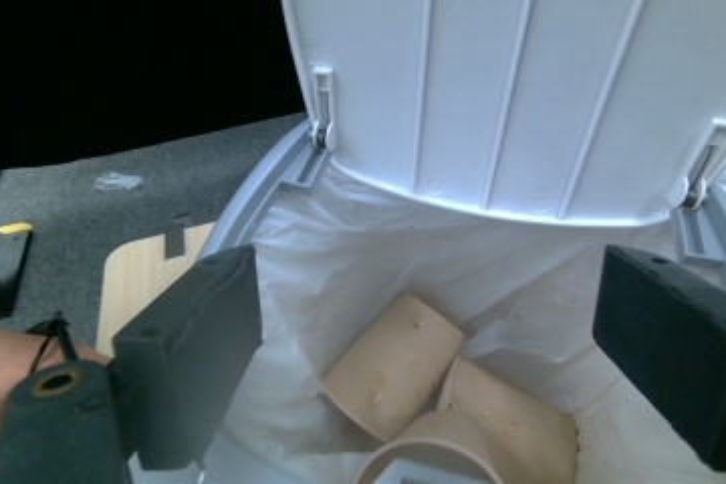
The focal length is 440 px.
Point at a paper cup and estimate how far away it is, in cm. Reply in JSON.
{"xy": [384, 378], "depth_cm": 27.2}
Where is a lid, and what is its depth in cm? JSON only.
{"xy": [547, 111], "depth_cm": 16.2}
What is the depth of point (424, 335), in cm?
27.9
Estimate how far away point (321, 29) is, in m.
0.163
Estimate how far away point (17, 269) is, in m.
1.251
